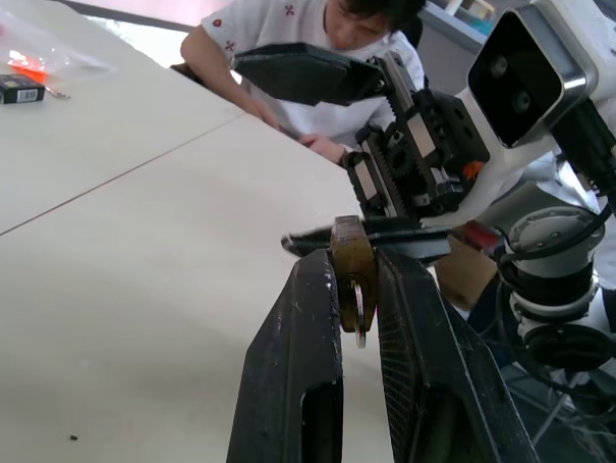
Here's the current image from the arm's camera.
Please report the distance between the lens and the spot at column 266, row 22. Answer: 0.951 m
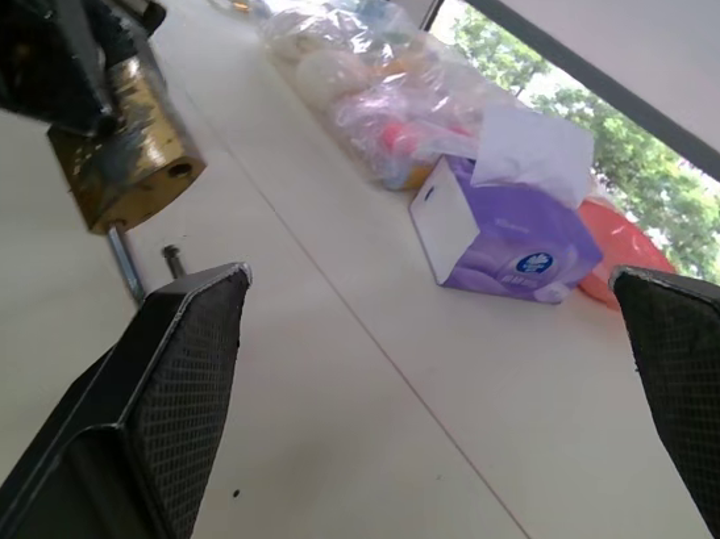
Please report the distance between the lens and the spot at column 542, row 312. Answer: 0.457 m
